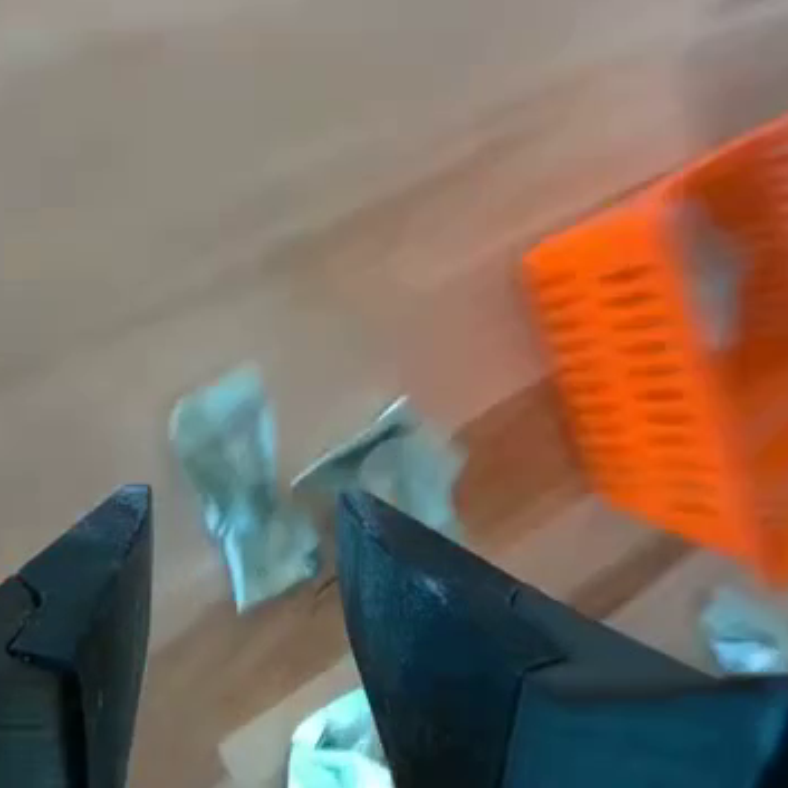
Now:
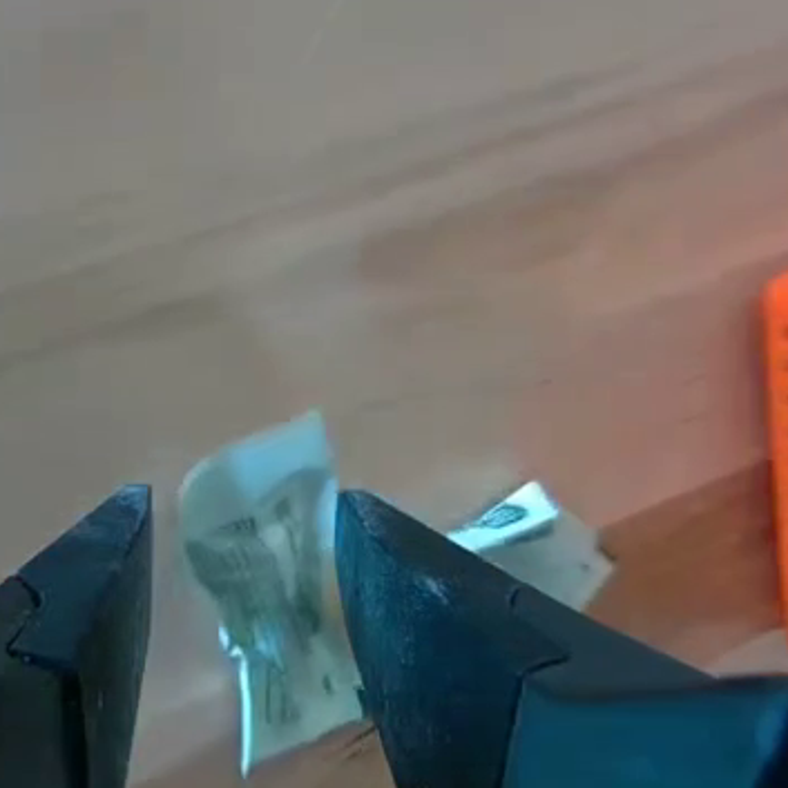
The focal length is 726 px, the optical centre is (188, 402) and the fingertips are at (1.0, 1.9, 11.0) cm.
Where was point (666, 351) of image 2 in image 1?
[469, 304]
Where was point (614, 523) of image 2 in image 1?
[461, 424]
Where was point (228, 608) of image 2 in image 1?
[211, 499]
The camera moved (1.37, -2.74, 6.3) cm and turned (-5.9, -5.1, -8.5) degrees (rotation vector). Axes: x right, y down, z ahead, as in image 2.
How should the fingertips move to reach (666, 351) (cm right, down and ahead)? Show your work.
Match in image 1: (469, 304)
Lens distortion: small
With the camera's turn undone = (469, 304) rotated by (5.9, 5.1, 8.5) degrees = (570, 272)
Shift in x = 570 - 666 = -96 px
Pixels from centre = 570 - 188 = 382 px
Depth = (focal length * move right - pixels from centre * move ahead) / shift = (726 * 1.37 - 382 * 6.3) / (-96) = (994.62 - 2406.6) / (-96) = -1411.98 / (-96) = 14.7 cm
Right of the camera ~ 9.8 cm
Down from the camera ~ -1.1 cm
From the fingertips = (right, down, depth) - fingertips = (9.8, -1.1, 14.7) - (1.0, 1.9, 11.0) = (8.8, -3.0, 3.7) cm
Is that point where the fingertips would close? no
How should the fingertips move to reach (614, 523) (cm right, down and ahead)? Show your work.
Match in image 1: (461, 424)
Lens distortion: small
With the camera's turn undone = (461, 424) rotated by (5.9, 5.1, 8.5) degrees = (536, 395)
Shift in y = 395 - 523 = -128 px
Pixels from centre = 395 - 402 = -7 px
Depth = (focal length * move down - pixels from centre * move ahead) / shift = (726 * (-2.74) - (-7) * 6.3) / (-128) = (-1989.24 - (-44.1)) / (-128) = -1945.14 / (-128) = 15.2 cm
Right of the camera = (x - centre x) * depth / focal length = (614 - 188) * 15.2 / 726 = 8.9 cm
Down from the camera = (y - centre y) * depth / focal length = (523 - 402) * 15.2 / 726 = 2.5 cm
From the fingertips = (right, down, depth) - fingertips = (8.9, 2.5, 15.2) - (1.0, 1.9, 11.0) = (7.9, 0.6, 4.2) cm
Is that point where the fingertips would close? no
